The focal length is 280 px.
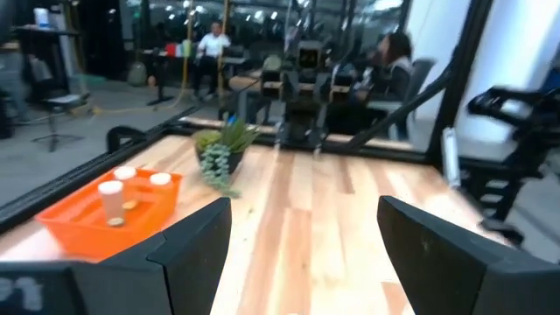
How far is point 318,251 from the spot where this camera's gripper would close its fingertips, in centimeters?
31.1

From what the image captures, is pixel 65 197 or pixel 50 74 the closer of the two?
pixel 65 197

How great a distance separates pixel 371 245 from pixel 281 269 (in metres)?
0.15

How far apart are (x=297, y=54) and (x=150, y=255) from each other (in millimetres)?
563

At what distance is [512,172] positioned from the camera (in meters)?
0.74

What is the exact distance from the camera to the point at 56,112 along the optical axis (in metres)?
3.18

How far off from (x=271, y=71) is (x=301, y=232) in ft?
1.07

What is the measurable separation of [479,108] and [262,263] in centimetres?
93.6

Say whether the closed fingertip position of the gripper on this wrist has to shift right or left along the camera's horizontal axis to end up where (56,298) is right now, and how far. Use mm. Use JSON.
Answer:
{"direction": "left", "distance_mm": 39}

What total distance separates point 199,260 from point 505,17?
12.631ft

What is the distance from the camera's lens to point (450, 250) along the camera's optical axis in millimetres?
66

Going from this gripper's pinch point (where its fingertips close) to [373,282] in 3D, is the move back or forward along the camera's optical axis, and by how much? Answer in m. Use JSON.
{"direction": "forward", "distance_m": 0.243}

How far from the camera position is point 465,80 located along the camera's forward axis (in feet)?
2.21

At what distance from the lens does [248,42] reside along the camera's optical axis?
3.77 meters

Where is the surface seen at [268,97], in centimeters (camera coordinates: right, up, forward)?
(-2.9, 13.2, 59.6)

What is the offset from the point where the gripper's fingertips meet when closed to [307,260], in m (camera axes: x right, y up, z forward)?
(0.024, -0.114, 0.268)

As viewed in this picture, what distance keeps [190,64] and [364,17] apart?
7.679ft

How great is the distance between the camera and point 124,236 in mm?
317

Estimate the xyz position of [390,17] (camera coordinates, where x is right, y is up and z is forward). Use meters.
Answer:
(1.207, 1.595, 3.127)

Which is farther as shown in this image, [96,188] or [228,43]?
[228,43]

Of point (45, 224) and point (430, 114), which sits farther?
point (430, 114)

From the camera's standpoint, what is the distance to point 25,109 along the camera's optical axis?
9.702ft

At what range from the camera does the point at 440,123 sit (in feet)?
2.37

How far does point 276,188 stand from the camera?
1.837 ft

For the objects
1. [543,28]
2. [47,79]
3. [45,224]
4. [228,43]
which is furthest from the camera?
[228,43]

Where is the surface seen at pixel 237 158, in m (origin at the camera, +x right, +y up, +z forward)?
(-0.090, 0.003, 0.572)

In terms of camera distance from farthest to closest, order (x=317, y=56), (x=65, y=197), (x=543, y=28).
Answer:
(x=543, y=28) > (x=317, y=56) > (x=65, y=197)
